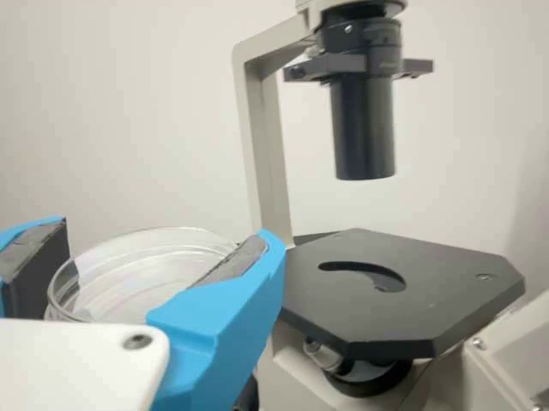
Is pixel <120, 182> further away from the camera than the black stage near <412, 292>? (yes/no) Yes
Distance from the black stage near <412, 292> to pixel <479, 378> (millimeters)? 72 mm
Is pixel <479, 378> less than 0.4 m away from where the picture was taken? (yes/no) Yes
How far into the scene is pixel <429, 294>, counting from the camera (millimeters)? 256 mm
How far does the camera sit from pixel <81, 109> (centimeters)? 99.9 cm
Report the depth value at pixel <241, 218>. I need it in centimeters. 106.0 cm
